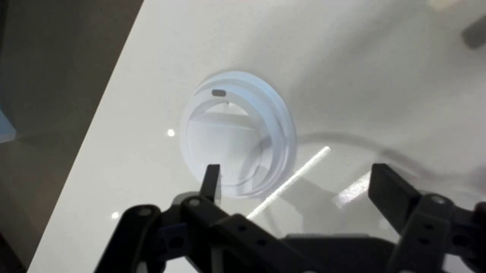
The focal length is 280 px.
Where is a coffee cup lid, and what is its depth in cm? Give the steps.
Position in the image: (237, 138)
Edges: (188, 106), (293, 165)
Span in the image = √((293 - 188)² + (165 - 106)²) = 120 px
True span ≈ 8.7 cm
Distance from the camera = focal length × true span / span in the image = 280 × 8.7 / 120 = 20.3 cm
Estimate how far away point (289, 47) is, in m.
0.17
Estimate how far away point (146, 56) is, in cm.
22.5
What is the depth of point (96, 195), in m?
0.31
